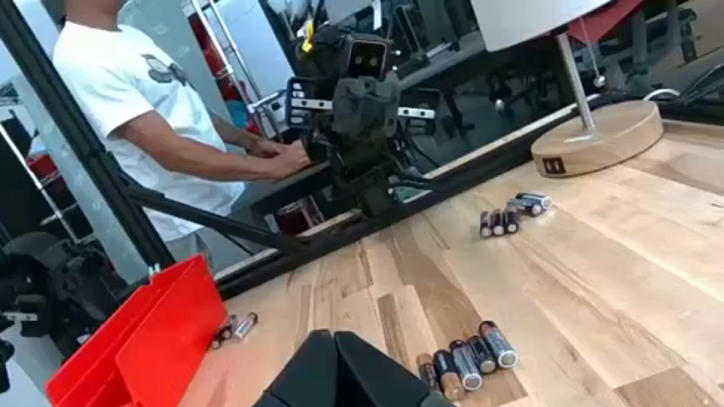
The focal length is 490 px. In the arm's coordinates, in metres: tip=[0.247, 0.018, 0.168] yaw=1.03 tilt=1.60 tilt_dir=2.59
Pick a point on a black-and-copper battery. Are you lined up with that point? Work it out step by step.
Black-and-copper battery: pixel (486, 364)
Spot straight below the gripper: below the picture
Offset right in the picture ≈ 0.060 m
Offset up in the picture ≈ 0.217 m
Picture right, in the arm's axes = (cos(yaw), sin(yaw)) = (cos(1.03), sin(1.03)) = (0.515, 0.857)
Picture up, in the arm's axes = (-sin(yaw), cos(yaw)) = (-0.857, 0.515)
Move = offset right * picture right + offset up * picture up = 0.060 * (0.515, 0.857) + 0.217 * (-0.857, 0.515) = (-0.155, 0.163) m
Goal = tip + move = (0.247, 0.018) + (-0.155, 0.163) = (0.092, 0.181) m
Distance to move = sqrt((-0.155)^2 + 0.163^2) = 0.225 m
Lined up (within 0.02 m)? 0.225 >= 0.02, so no
